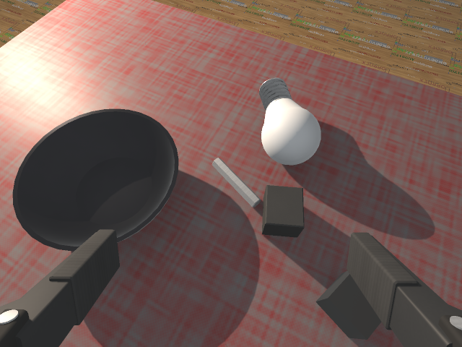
The lateral move that lines the hand up with the bulb is 4.0cm right.
The lateral move that lines the hand up with the block located at <283, 211> is 3.5cm right.
The lateral move that lines the hand up with the bowl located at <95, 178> is 11.6cm left.
The lateral move that lines the hand up with the driver bit is 0.2cm right.
The lateral move that lines the hand up with the block located at <349, 308> is 6.9cm right.
